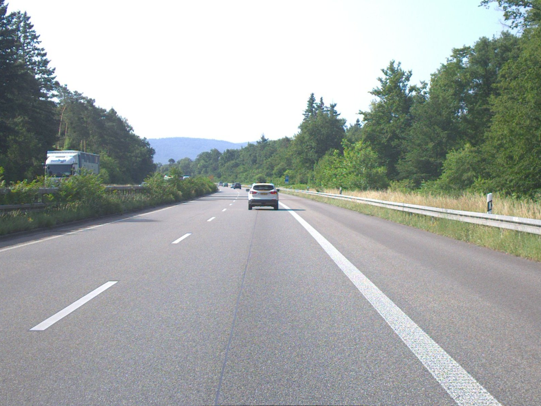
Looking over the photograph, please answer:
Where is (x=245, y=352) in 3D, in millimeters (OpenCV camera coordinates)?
(-221, 1306, 10236)

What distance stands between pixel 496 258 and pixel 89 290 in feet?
32.4

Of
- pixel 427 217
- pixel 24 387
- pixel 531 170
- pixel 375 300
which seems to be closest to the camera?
pixel 24 387

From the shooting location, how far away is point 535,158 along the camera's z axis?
2674 inches

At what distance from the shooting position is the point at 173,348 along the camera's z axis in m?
10.6

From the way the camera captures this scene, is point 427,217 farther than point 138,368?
Yes

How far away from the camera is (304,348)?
1063 cm

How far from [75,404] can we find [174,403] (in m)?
0.69

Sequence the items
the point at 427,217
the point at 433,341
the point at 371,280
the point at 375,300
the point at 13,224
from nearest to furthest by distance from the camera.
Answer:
the point at 433,341 < the point at 375,300 < the point at 371,280 < the point at 13,224 < the point at 427,217

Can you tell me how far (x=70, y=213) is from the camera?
3951cm

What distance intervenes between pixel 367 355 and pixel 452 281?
7748 mm

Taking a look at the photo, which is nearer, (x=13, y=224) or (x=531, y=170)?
(x=13, y=224)

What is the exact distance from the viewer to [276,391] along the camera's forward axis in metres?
8.40

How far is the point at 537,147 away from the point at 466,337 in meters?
60.9

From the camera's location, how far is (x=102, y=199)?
47.5m

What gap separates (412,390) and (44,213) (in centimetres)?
2861

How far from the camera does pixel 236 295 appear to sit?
15430 millimetres

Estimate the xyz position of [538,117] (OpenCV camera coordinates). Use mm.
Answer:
(16999, -5377, 73456)

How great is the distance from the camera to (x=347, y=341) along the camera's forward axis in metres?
10.9

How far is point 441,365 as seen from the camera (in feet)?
31.5

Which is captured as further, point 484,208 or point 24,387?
point 484,208

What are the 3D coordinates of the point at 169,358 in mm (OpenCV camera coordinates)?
(-858, 1317, 9898)

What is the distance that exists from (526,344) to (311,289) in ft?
18.9
